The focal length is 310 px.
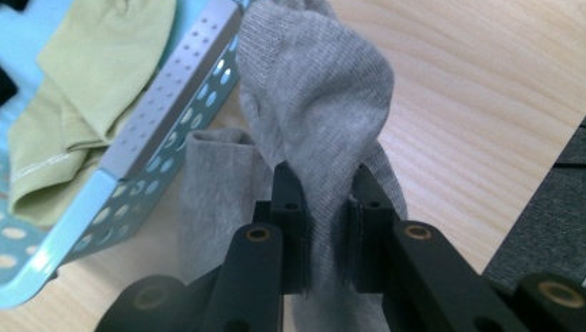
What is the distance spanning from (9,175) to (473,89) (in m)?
0.283

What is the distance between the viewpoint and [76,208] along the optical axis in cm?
11.3

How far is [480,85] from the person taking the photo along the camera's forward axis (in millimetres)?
186

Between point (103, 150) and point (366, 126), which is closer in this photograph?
point (366, 126)

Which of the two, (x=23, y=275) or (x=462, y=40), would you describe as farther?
(x=462, y=40)

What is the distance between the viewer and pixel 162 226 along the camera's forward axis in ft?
0.639

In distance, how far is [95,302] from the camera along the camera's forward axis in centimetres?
19.6

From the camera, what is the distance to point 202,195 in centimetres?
13.3

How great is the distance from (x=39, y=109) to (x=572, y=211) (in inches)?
42.27

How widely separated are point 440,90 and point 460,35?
0.121 feet

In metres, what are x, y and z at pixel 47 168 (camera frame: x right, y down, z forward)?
(-0.135, 0.001, 0.169)

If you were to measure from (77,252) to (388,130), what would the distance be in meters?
0.176

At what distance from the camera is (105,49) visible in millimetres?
194

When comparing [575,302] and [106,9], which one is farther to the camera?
[106,9]

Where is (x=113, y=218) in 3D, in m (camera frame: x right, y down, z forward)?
(-0.090, 0.026, 0.154)

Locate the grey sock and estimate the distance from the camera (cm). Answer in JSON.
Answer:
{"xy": [313, 88], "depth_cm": 7.7}

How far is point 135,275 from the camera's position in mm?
195

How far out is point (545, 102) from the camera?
0.598 ft
